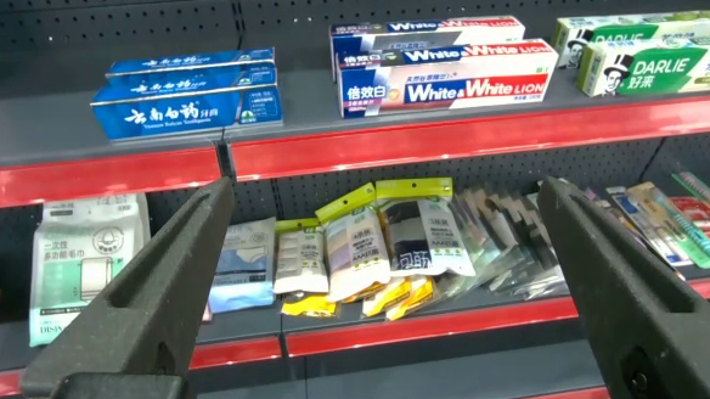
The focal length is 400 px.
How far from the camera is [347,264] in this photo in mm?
718

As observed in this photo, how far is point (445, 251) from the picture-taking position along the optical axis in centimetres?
68.1

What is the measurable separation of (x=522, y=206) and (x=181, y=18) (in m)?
0.698

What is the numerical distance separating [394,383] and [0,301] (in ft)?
2.738

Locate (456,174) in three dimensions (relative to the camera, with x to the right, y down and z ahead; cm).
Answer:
(21.1, -5.2, 84.6)

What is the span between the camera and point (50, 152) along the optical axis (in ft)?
1.320

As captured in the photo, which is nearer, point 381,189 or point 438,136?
point 438,136

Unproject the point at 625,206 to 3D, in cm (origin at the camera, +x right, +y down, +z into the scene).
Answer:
(57.8, 1.4, 86.5)

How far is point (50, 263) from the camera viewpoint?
694mm

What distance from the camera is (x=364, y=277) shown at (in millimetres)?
688

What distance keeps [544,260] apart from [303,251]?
43.9 cm

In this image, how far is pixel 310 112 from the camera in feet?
1.441

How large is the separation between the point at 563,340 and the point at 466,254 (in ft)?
1.720

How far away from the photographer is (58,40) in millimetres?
583

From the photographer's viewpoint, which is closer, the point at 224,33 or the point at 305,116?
the point at 305,116

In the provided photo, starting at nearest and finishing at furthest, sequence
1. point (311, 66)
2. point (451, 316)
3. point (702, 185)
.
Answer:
point (311, 66) → point (451, 316) → point (702, 185)

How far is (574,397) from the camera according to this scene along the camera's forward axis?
37.06 inches

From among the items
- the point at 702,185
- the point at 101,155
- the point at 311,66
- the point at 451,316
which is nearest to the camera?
the point at 101,155

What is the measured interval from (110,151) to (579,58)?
0.538m

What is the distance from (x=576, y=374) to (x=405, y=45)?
906 millimetres

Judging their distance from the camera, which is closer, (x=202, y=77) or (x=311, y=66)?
(x=202, y=77)

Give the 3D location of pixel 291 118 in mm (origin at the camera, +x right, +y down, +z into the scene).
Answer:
(-68, -86, 430)

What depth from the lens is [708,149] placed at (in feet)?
2.979
